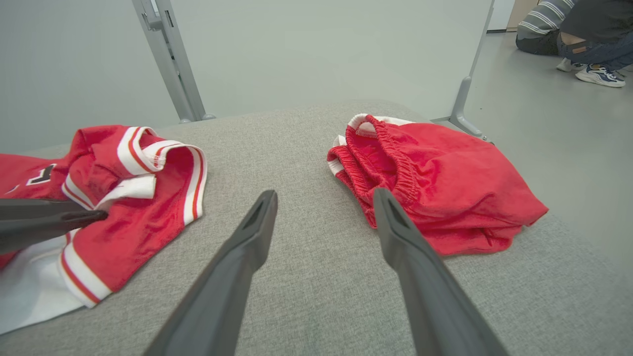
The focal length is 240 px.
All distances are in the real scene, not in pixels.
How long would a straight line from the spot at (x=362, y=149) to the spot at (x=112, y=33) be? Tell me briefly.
Roughly 637 mm.
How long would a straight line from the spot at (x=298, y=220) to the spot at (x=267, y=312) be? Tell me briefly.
Roughly 77 mm.
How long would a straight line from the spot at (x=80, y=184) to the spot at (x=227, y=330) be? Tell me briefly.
Roughly 219 mm.
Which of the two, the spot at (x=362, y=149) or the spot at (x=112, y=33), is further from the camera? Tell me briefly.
The farther one is the spot at (x=112, y=33).
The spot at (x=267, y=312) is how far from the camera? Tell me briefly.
Roughly 161 mm.
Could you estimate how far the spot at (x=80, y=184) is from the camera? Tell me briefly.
It's roughly 193 mm from the lens.
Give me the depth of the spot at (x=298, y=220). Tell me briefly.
Depth: 216 mm.
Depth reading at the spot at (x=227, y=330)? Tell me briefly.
Its depth is about 60 mm.
